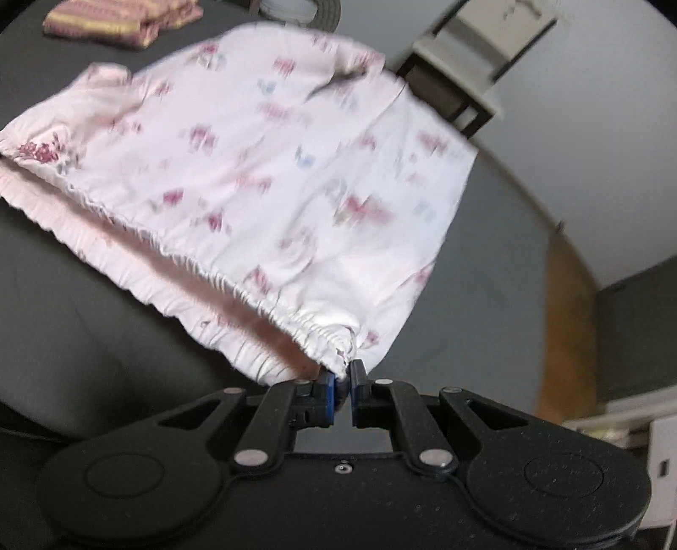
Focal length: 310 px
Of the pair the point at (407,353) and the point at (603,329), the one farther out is the point at (603,329).
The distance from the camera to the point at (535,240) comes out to 21 in.
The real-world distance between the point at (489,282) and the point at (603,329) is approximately 83 in.
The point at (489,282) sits 16 in from the camera.
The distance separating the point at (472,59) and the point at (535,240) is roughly 46 in.
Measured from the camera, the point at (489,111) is 37 in away.
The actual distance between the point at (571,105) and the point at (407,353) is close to 66 in.
